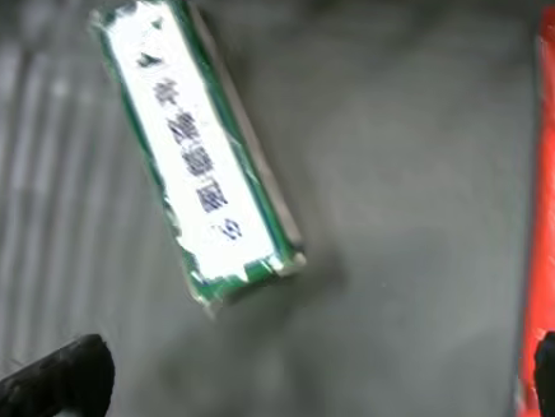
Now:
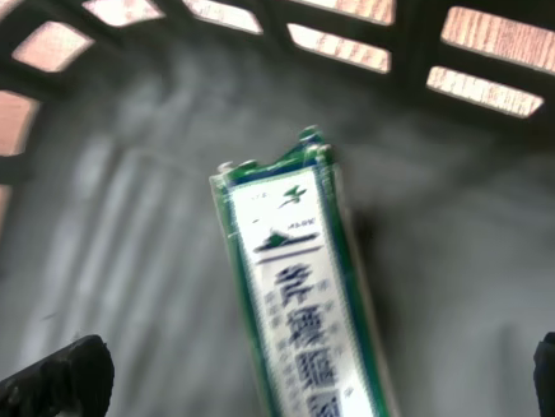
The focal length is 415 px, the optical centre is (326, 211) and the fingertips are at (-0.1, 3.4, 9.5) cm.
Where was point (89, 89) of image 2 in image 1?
out of view
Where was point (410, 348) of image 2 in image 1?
[289, 155]
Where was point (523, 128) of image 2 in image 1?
out of view
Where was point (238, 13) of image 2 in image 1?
out of view
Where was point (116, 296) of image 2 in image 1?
[46, 182]
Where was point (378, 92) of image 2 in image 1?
out of view
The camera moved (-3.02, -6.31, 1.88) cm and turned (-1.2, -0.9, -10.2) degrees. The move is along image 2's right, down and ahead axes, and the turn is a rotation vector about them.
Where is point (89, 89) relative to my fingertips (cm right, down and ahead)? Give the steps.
In image 1: out of view, so can't triangulate
Depth: about 13.5 cm
Right of the camera = (x - centre x) * depth / focal length = (89 - 326) * 13.5 / 415 = -7.7 cm
Down from the camera = (y - centre y) * depth / focal length = (89 - 211) * 13.5 / 415 = -4.0 cm
Offset = (right, down, depth) - fingertips = (-7.7, -4.0, 13.5) - (-0.1, 3.4, 9.5) = (-7.6, -7.4, 4.0) cm
Between the fingers? no
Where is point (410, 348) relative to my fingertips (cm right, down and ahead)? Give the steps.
In image 1: (289, 155)
Lens distortion: small
With the camera's turn undone = (289, 155) rotated by (1.2, 0.9, 10.2) degrees = (307, 141)
Shift in y = 141 - 348 = -207 px
Pixels from centre = 141 - 211 = -70 px
Depth = (focal length * move down - pixels from centre * move ahead) / shift = (415 * (-6.31) - (-70) * 1.88) / (-207) = (-2618.65 - (-131.6)) / (-207) = -2487.05 / (-207) = 12.0 cm
Right of the camera = (x - centre x) * depth / focal length = (410 - 326) * 12.0 / 415 = 2.4 cm
Down from the camera = (y - centre y) * depth / focal length = (348 - 211) * 12.0 / 415 = 4.0 cm
Offset = (right, down, depth) - fingertips = (2.4, 4.0, 12.0) - (-0.1, 3.4, 9.5) = (2.5, 0.6, 2.5) cm
Between the fingers? no
